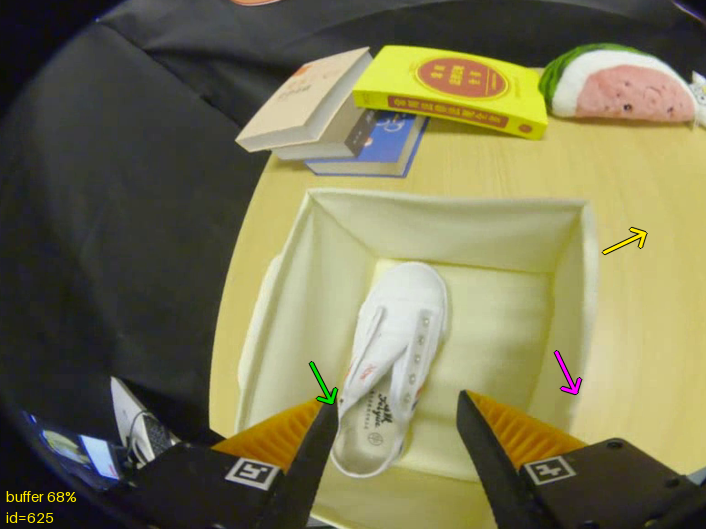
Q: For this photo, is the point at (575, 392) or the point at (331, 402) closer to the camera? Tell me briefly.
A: The point at (575, 392) is closer to the camera.
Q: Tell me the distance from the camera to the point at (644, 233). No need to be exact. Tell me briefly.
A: I'd say 205 millimeters.
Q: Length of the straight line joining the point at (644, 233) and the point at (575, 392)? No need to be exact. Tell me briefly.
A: 274 millimeters
